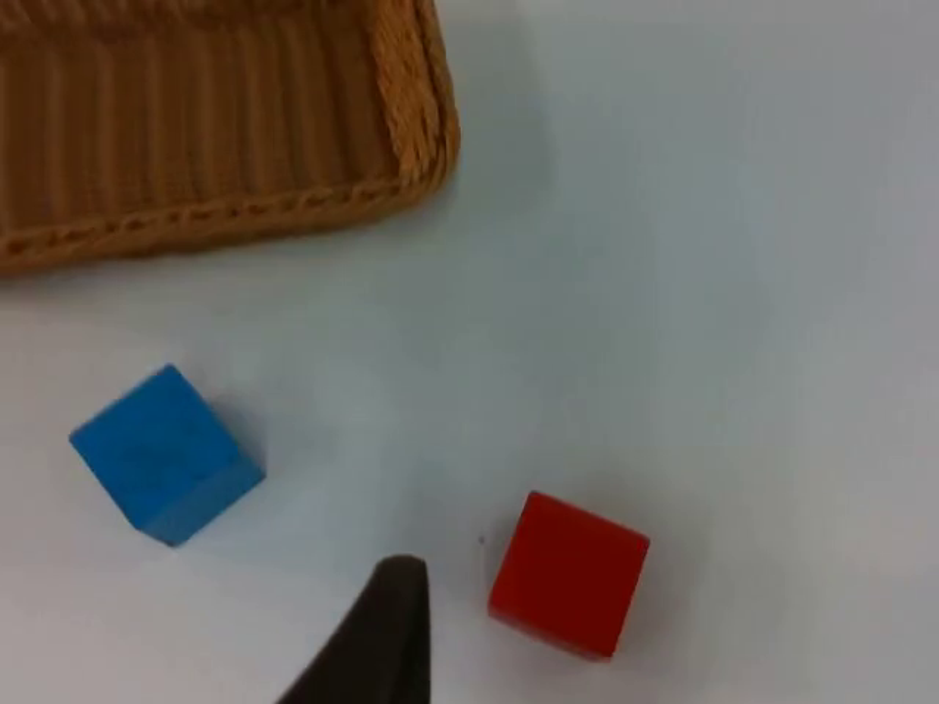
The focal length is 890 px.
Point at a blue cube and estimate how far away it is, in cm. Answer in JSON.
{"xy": [166, 453], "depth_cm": 34.8}
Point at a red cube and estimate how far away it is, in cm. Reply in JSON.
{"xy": [571, 574], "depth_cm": 32.3}
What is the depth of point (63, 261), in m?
0.38
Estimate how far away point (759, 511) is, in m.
0.38
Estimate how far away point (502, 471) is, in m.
0.39
